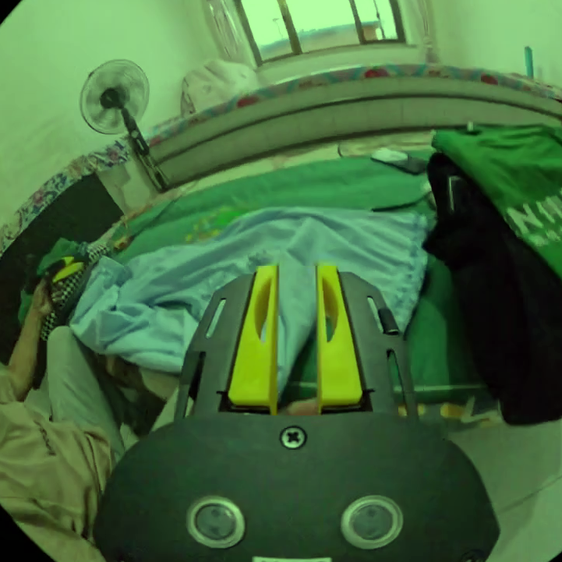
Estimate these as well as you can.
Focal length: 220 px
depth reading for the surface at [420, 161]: 616 mm.
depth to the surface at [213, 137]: 1490 mm.
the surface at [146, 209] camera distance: 1243 mm.
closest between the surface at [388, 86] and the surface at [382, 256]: The surface at [382, 256].
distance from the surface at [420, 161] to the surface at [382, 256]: 527 mm.
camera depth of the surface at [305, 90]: 1134 mm.
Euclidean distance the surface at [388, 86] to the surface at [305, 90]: 571 mm.
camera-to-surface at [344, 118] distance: 1242 mm.
